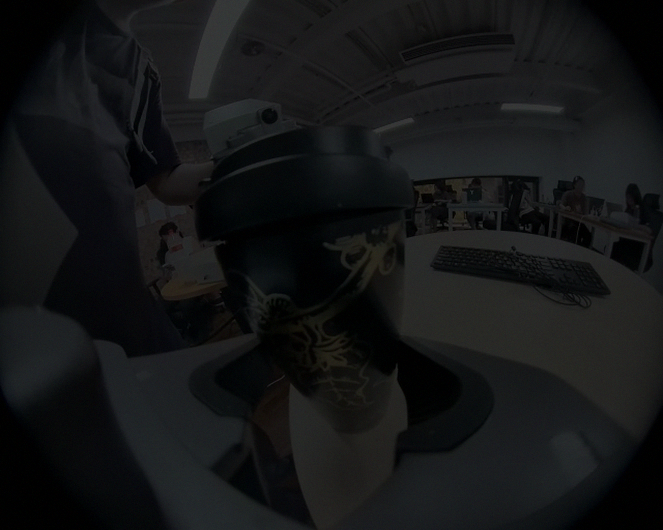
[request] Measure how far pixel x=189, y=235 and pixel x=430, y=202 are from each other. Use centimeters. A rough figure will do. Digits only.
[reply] 450
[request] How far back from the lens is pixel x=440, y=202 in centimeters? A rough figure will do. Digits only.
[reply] 305
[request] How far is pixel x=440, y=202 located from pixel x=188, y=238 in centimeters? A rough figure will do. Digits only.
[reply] 462
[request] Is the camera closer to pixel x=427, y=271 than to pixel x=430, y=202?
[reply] Yes
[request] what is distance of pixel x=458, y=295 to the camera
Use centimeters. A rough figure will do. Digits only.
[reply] 23
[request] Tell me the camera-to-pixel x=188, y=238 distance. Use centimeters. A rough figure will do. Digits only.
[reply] 152
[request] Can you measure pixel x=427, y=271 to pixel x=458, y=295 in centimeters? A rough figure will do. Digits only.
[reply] 11
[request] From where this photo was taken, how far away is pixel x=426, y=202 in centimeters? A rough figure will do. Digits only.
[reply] 312
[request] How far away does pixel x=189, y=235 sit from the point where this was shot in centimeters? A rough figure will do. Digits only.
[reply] 165
